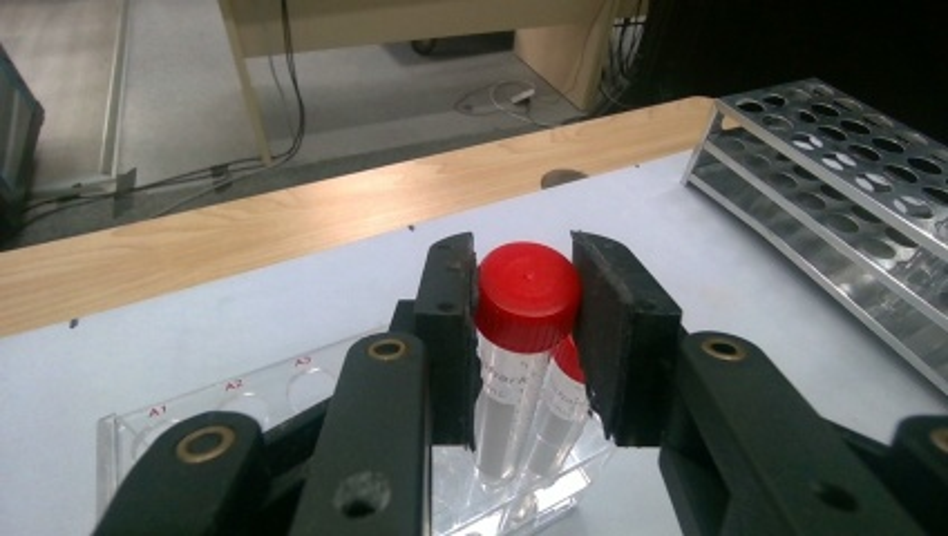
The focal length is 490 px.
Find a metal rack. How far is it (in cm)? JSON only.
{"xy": [828, 175], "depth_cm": 28.5}
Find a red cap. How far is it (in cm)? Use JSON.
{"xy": [528, 278], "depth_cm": 10.3}
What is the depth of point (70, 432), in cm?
22.4
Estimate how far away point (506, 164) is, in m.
0.43
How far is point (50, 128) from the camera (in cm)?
159.0
